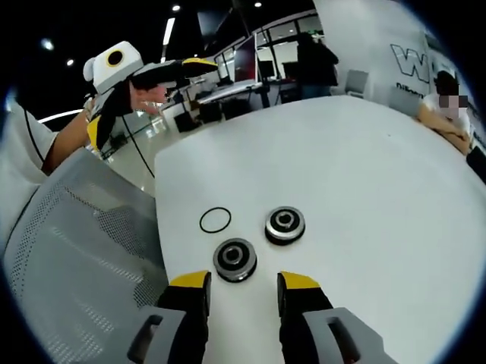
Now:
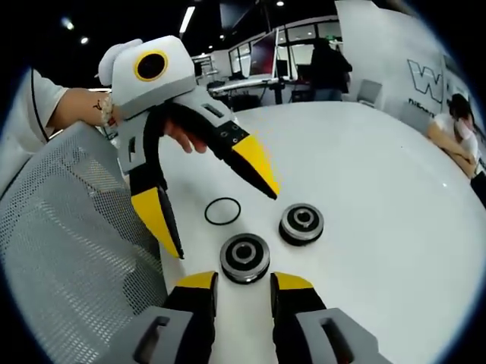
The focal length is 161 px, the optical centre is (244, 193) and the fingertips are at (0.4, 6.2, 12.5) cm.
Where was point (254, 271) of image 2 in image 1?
[243, 270]
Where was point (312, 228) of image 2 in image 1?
[293, 229]
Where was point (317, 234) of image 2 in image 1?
[299, 234]
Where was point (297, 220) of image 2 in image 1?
[279, 222]
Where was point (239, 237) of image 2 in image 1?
[229, 242]
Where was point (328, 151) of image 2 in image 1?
[313, 150]
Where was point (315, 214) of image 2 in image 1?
[296, 216]
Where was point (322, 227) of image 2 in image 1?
[303, 226]
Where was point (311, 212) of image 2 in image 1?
[292, 214]
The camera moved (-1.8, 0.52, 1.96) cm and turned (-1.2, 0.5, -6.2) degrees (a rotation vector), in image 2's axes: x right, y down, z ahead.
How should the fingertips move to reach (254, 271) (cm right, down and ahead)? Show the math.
In image 1: (243, 270)
Lens distortion: too large to triangulate
Depth ≈ 11.3 cm
Right of the camera ≈ 0.8 cm
Down from the camera ≈ 6.0 cm
Offset = (right, down, depth) - fingertips = (0.8, 6.0, 11.3) - (0.4, 6.2, 12.5) = (0.4, -0.2, -1.2) cm
Is that point where the fingertips would close? yes
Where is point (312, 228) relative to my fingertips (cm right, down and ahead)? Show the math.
In image 1: (293, 229)
Lens distortion: too large to triangulate
Depth ≈ 13.5 cm
Right of the camera ≈ 6.1 cm
Down from the camera ≈ 3.2 cm
Offset = (right, down, depth) - fingertips = (6.1, 3.2, 13.5) - (0.4, 6.2, 12.5) = (5.7, -3.0, 1.0) cm
Is that point where the fingertips would close? no
